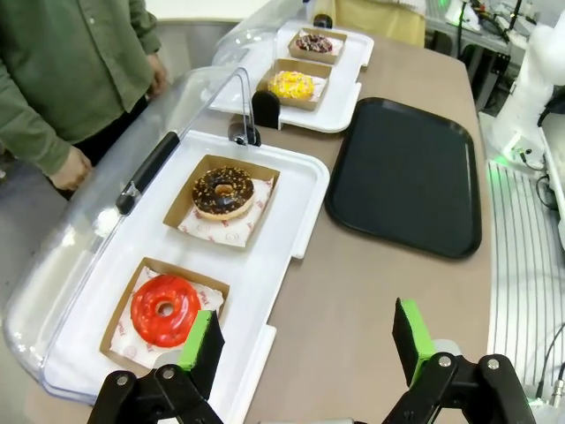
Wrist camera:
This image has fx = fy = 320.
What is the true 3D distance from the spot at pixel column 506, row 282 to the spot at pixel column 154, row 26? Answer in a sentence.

Between the spot at pixel column 506, row 282 and the spot at pixel column 154, row 26, the distance is 106.6 centimetres.

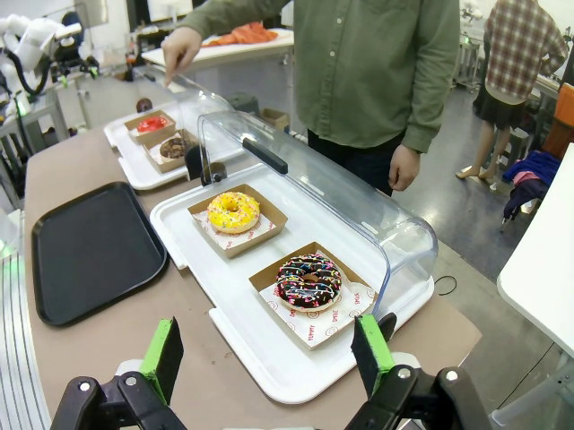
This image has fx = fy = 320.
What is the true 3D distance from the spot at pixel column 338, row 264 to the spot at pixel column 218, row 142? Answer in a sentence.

Between the spot at pixel column 338, row 264 and the spot at pixel column 218, row 142, the distance is 33.6 centimetres.

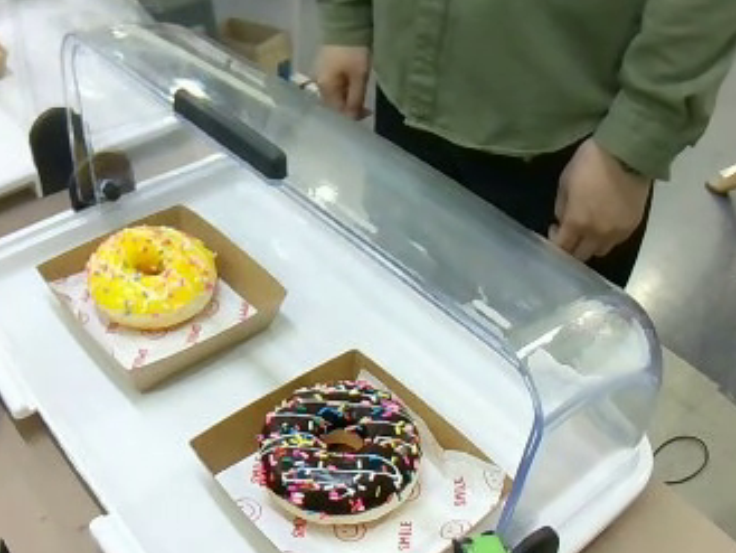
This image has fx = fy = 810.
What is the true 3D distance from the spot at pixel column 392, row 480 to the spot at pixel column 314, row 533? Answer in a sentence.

Between the spot at pixel column 392, row 480 and the spot at pixel column 314, row 533, the distance is 5.3 centimetres.

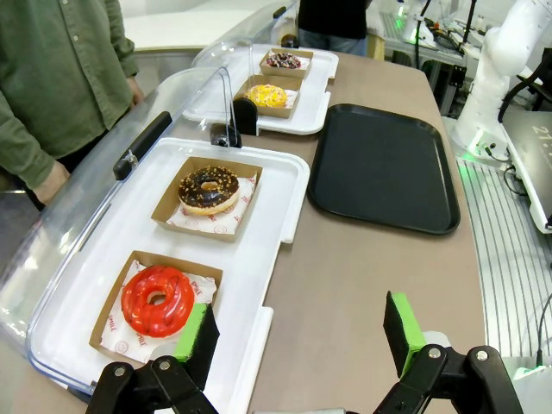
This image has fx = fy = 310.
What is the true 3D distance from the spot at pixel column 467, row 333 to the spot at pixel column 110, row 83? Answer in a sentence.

Between the spot at pixel column 467, row 333 and the spot at pixel column 110, row 83, the distance is 84.3 centimetres.

